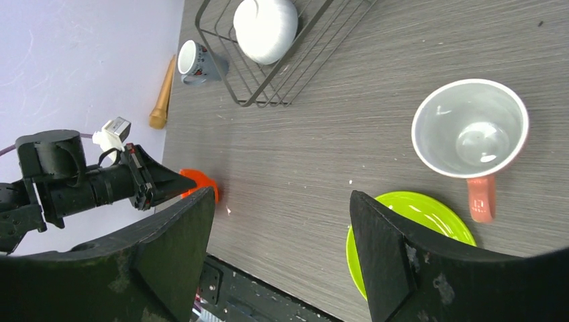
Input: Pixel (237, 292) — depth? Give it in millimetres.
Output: I'd say 539 mm.
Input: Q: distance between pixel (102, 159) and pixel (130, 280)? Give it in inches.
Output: ~18.8 in
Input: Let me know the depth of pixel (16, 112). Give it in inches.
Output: 24.9 in.
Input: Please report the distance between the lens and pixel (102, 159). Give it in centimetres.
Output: Maybe 46.8 cm.
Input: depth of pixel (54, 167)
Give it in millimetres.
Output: Estimated at 375 mm.
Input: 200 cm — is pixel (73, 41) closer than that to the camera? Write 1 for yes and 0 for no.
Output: 1
